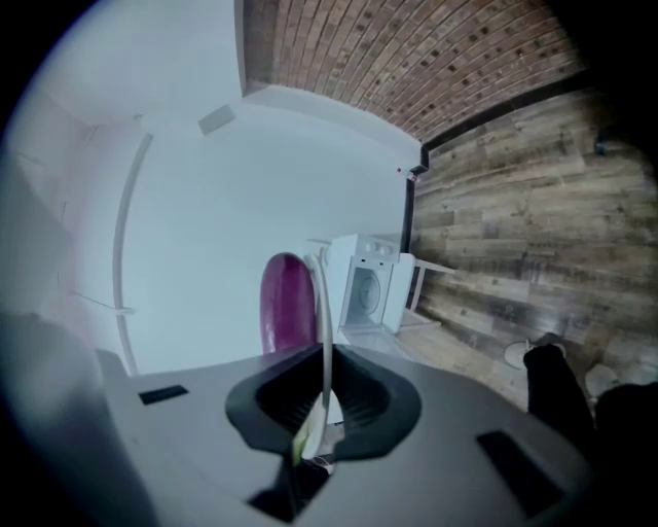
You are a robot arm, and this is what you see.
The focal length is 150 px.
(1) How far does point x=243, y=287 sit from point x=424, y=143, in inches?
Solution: Somewhere around 65.3in.
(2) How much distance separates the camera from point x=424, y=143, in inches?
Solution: It's roughly 36.8in from the lens.
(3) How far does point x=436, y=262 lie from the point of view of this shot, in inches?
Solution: 36.1in from the camera.
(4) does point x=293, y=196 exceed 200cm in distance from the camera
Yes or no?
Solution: no
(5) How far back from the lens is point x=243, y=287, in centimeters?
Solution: 83.5cm or so.
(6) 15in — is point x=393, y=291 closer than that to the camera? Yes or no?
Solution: no
